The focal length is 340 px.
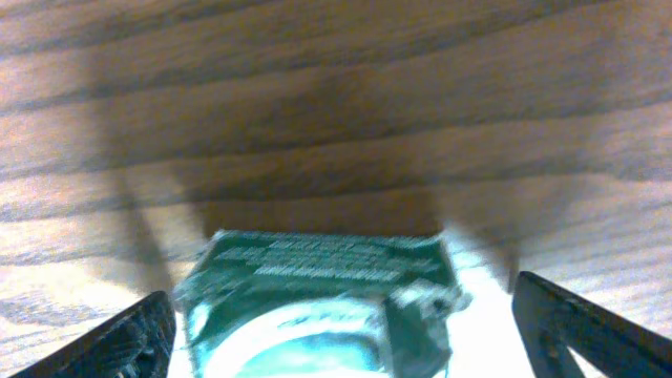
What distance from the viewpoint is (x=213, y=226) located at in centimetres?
9.5

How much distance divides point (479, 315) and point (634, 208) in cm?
5.2

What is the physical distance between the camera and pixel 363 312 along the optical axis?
7.4 cm

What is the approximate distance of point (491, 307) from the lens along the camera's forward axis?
0.10m

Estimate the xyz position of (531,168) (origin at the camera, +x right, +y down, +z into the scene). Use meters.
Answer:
(0.053, -0.005, 0.090)

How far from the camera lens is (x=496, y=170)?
3.53 inches

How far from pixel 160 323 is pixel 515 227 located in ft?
0.33

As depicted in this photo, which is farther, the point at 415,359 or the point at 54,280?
the point at 54,280

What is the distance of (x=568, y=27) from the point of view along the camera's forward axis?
0.08m

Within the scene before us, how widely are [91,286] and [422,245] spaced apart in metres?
0.10

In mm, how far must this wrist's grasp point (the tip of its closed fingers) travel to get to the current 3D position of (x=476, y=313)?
46

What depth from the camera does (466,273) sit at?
0.10m

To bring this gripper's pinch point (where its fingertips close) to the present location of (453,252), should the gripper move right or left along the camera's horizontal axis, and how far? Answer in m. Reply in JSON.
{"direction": "right", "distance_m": 0.035}

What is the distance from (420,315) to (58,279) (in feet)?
0.34

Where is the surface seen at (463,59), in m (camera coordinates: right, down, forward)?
(0.031, -0.031, 0.081)

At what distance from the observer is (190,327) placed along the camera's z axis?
77 millimetres

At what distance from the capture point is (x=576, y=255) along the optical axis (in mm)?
98

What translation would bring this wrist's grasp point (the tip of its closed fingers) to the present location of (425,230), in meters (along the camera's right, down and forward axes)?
(0.026, -0.023, 0.001)

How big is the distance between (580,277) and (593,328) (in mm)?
41

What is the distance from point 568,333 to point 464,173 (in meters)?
0.04

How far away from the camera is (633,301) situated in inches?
4.08

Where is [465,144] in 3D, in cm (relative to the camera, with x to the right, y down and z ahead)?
(3.4, -1.1, 8.7)

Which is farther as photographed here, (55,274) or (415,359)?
(55,274)
